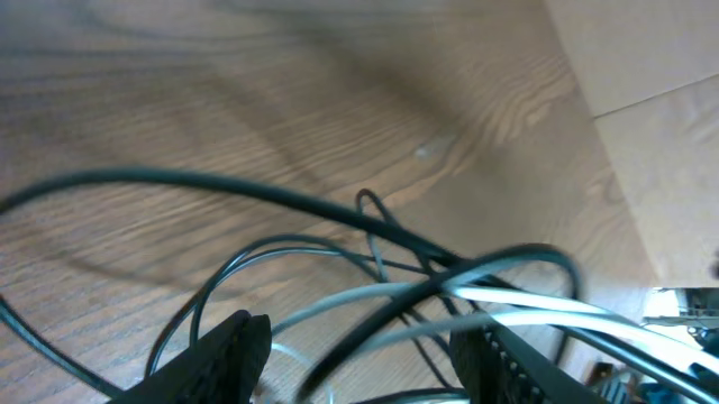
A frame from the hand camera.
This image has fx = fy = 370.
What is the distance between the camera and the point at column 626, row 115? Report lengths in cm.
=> 72.0 cm
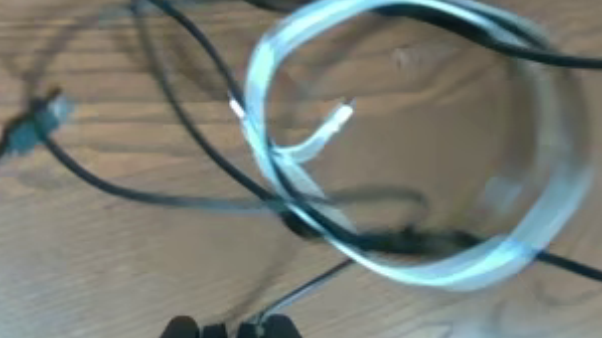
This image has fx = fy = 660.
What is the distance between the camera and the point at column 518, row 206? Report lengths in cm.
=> 63.2 cm
